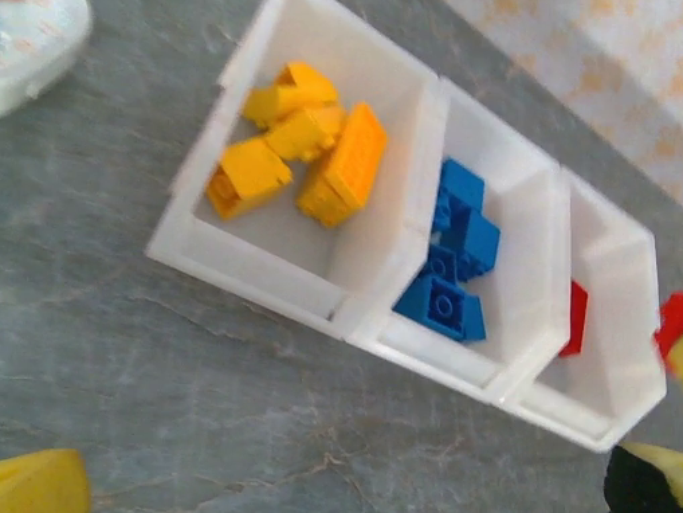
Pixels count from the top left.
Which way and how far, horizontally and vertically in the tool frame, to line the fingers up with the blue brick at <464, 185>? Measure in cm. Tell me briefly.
Go 9.0 centimetres to the right and 3.9 centimetres down.
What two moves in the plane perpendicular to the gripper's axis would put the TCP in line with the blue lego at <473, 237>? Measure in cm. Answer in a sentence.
The gripper should go 9.4 centimetres to the right and 6.9 centimetres down.
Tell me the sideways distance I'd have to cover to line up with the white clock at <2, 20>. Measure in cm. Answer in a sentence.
Centering the tool tip on the white clock at <2, 20> calls for a sideways translation of 16.7 centimetres to the left.
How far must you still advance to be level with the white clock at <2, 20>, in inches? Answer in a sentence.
Depth-wise, along the approach, the white clock at <2, 20> lies in front of the fingers by 8.3 inches.
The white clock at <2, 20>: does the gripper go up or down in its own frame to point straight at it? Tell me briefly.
It's up in the gripper's frame.
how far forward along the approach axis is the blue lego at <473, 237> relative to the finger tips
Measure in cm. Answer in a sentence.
Only counting the approach direction, the blue lego at <473, 237> is forward of the fingertip plane by 29.3 centimetres.
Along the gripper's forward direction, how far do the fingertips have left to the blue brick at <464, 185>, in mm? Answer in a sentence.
Counting only the direction the gripper points, the blue brick at <464, 185> is ahead of the jaw tips by 320 millimetres.
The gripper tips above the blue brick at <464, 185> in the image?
No.
